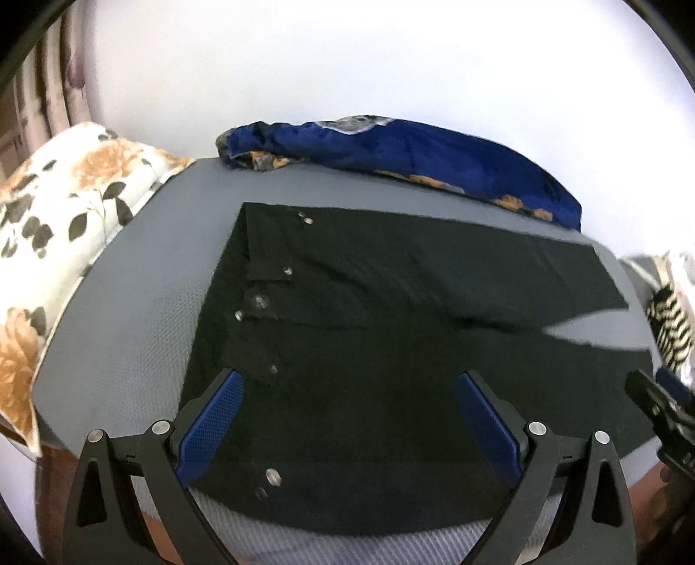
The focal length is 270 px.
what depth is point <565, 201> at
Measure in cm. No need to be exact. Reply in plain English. Estimated at 45 cm.
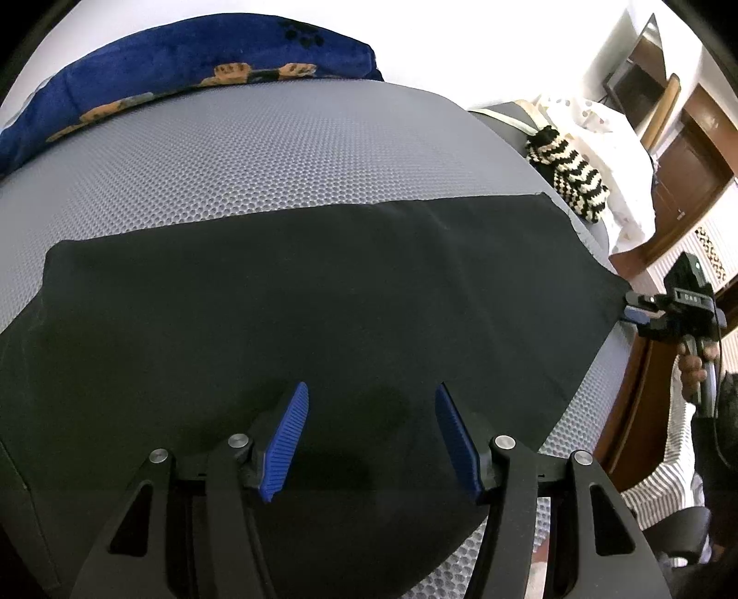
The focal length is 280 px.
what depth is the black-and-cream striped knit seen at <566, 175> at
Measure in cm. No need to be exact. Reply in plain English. Estimated at 50 cm.
